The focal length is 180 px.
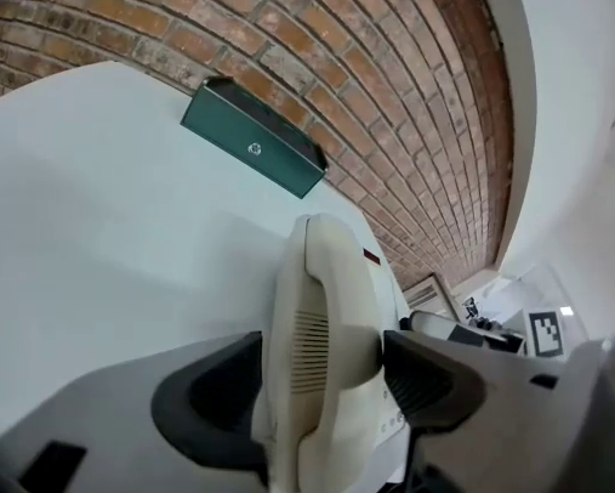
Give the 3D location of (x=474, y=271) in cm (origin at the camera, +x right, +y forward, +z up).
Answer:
(216.0, 182.1, -33.9)

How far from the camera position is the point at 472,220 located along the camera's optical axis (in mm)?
857

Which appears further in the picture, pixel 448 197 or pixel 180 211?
pixel 448 197

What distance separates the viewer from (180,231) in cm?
15.9

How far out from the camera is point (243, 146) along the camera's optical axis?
0.26 m

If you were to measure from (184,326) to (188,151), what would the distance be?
22.3 centimetres

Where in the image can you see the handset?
(347, 309)

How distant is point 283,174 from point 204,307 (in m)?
0.25

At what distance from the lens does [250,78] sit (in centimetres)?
29.4

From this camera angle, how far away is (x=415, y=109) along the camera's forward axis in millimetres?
375

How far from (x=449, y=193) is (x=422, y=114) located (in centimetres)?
42.4

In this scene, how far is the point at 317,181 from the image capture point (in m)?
0.33

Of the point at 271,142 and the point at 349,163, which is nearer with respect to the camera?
the point at 271,142

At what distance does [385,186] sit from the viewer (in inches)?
22.68

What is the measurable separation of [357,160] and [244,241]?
428 millimetres

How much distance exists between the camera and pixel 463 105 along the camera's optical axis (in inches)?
13.89

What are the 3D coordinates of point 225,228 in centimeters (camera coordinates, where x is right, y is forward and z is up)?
(-9.2, 19.7, 1.9)
